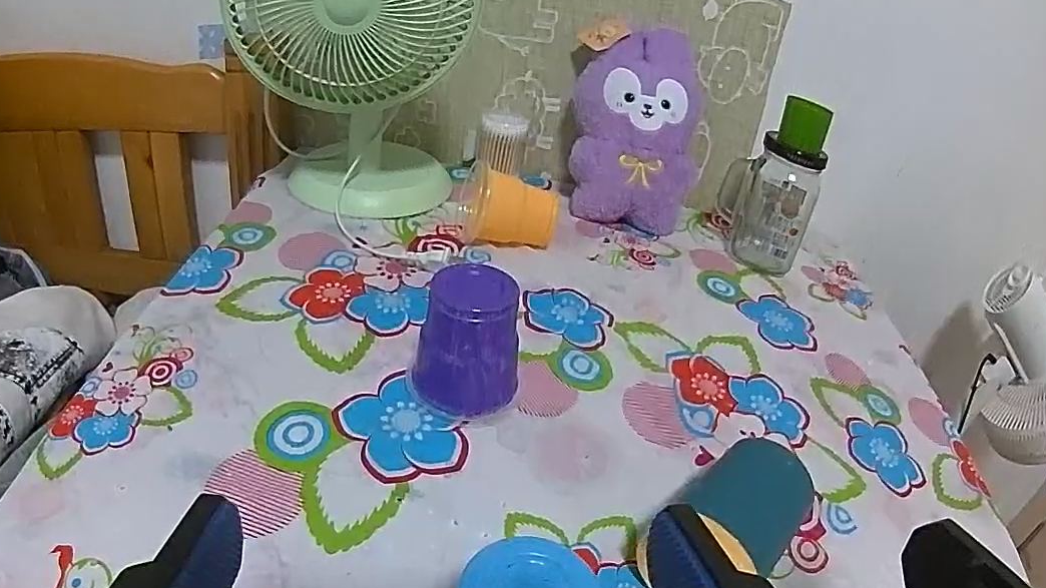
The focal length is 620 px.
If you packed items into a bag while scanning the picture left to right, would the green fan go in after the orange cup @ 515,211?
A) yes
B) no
B
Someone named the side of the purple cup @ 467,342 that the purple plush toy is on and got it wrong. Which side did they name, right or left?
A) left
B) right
A
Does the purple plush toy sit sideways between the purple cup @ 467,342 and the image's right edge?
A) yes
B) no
A
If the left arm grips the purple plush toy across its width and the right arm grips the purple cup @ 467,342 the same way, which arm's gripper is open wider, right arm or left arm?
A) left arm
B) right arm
A
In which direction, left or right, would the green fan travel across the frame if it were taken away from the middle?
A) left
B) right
A
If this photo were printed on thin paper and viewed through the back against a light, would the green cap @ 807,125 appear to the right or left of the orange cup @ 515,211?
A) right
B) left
B
